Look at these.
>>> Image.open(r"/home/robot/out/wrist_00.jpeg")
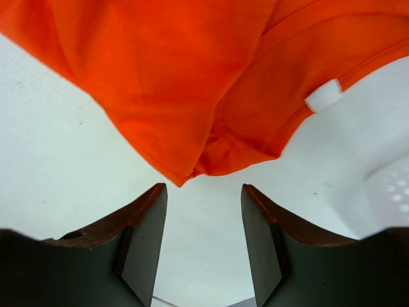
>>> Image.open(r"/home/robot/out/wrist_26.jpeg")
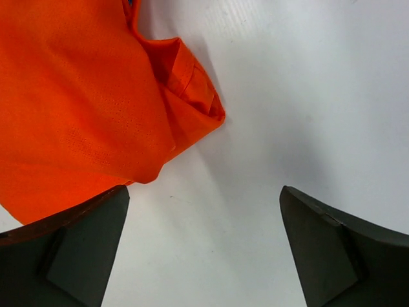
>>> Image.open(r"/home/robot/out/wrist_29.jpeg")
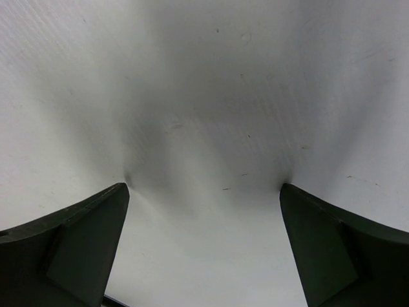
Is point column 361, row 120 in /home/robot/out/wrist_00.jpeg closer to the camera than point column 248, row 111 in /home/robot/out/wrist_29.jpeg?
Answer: no
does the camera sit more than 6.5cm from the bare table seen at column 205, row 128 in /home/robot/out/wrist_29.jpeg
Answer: yes
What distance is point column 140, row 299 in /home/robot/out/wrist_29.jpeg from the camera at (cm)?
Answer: ~32.8cm
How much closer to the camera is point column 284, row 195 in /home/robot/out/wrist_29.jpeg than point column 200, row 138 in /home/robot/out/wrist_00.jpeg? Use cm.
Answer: 5.5cm
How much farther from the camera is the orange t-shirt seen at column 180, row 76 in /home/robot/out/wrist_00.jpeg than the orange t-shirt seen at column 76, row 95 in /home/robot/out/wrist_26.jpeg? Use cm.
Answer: 3.0cm
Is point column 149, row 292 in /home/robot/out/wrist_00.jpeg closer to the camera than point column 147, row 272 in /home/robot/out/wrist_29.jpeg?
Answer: yes
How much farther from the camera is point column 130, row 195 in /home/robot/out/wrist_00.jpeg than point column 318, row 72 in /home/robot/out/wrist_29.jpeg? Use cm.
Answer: 18.9cm
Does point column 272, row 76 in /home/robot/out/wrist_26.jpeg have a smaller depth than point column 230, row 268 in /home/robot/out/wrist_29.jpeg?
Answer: yes
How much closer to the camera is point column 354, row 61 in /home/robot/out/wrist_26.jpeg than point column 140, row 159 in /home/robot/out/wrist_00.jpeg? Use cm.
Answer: 7.3cm
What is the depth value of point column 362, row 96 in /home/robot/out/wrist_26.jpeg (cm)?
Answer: ~18.9cm
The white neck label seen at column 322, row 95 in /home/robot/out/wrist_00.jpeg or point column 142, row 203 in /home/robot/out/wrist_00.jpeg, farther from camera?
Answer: the white neck label seen at column 322, row 95 in /home/robot/out/wrist_00.jpeg
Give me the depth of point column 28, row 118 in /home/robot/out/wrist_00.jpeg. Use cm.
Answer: ~22.4cm
